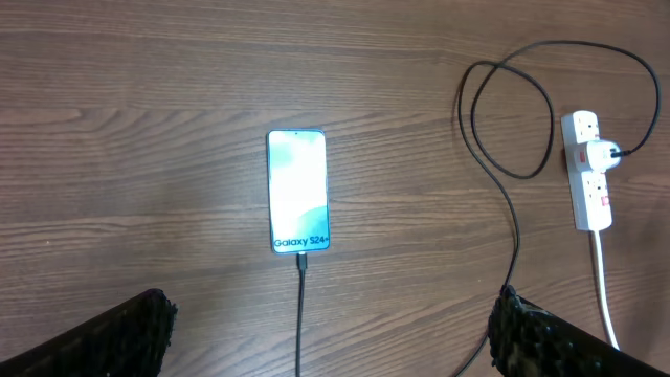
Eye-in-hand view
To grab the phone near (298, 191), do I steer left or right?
That's left.

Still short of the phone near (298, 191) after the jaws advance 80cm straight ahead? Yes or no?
No.

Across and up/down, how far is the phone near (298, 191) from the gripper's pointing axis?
Shift 4.8cm left and 12.5cm down.

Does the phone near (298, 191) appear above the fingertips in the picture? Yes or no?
Yes.

